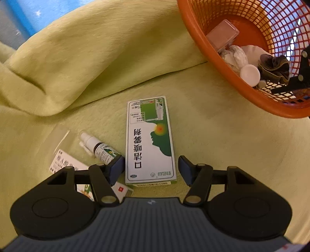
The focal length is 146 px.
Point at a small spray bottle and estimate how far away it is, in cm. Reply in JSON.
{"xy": [101, 150], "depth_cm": 17.5}
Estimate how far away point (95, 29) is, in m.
0.161
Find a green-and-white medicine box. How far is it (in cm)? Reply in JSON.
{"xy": [150, 140], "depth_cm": 15.0}
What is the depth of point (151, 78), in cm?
24.3
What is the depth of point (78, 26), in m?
0.152
